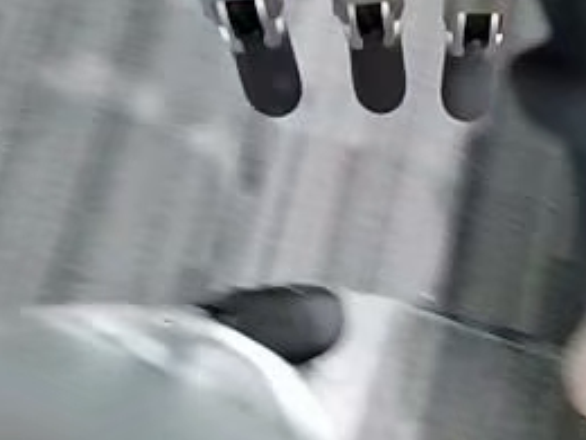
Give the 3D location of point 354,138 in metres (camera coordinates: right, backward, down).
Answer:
(0.055, -0.601, -0.072)

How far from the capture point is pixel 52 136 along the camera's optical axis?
1.902 ft

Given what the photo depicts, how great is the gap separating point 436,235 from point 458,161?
72 mm

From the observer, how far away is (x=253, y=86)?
161mm

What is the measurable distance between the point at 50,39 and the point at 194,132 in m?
0.135

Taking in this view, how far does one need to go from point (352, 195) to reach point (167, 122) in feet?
0.549

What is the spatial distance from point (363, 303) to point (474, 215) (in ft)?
0.423

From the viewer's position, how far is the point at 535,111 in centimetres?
7.0

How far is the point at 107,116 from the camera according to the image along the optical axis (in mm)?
582

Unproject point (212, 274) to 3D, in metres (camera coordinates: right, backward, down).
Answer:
(-0.064, -0.596, 0.043)

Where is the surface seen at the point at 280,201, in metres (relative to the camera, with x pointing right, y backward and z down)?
(-0.009, -0.593, -0.016)

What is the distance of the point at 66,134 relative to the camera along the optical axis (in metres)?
0.580

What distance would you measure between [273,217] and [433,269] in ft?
0.492

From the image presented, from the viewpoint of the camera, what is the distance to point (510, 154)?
61.7 centimetres

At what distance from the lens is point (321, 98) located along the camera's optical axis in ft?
1.962

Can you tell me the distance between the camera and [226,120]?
591 mm

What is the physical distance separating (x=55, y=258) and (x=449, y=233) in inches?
12.89

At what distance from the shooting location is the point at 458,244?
2.003 ft
